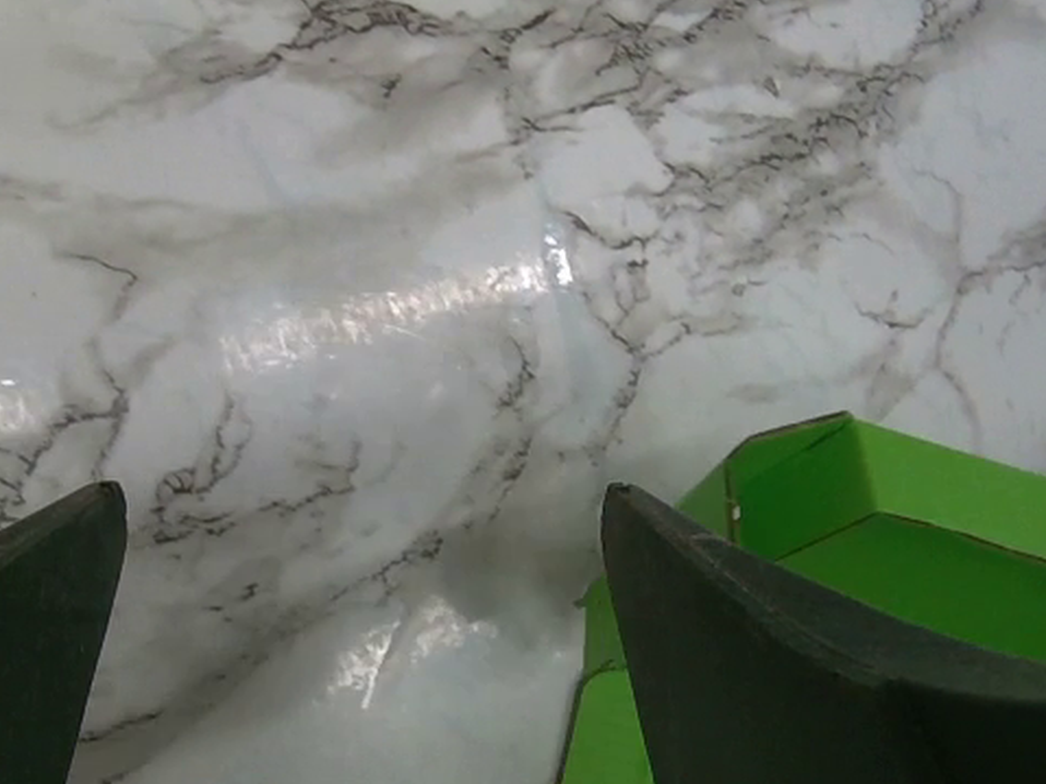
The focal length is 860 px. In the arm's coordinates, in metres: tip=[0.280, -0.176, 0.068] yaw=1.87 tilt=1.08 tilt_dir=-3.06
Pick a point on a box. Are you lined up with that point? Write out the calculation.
Box: at (966, 547)
Spot straight below the gripper: (284, 514)
Error right in the picture ≈ 0.111 m
Error up in the picture ≈ -0.008 m
Picture right, in the arm's axes = (cos(yaw), sin(yaw)) = (cos(1.87), sin(1.87)) = (-0.295, 0.956)
Picture up, in the arm's axes = (-sin(yaw), cos(yaw)) = (-0.956, -0.295)
Move = error right * picture right + error up * picture up = 0.111 * (-0.295, 0.956) + (-0.008) * (-0.956, -0.295) = (-0.025, 0.108) m
Target = tip + move = (0.280, -0.176) + (-0.025, 0.108) = (0.255, -0.068) m
Distance to move = sqrt((-0.025)^2 + 0.108^2) = 0.111 m
Lined up (within 0.02 m)? 0.111 >= 0.02, so no
